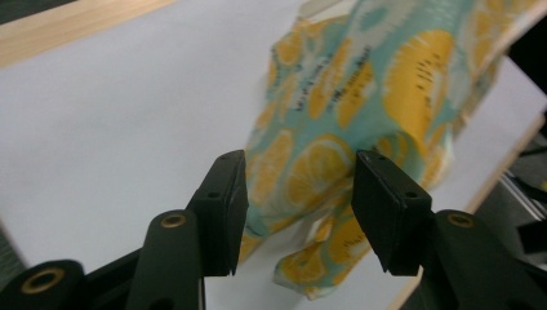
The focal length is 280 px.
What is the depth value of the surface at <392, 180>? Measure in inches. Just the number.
3.2
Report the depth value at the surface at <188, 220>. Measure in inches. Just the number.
2.7
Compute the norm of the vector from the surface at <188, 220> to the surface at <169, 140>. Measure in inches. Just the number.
11.7
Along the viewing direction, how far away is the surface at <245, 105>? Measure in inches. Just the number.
15.0
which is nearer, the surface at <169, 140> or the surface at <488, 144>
surface at <169, 140>
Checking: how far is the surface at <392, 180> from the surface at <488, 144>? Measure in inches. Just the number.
19.9
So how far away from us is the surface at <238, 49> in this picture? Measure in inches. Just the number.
16.0
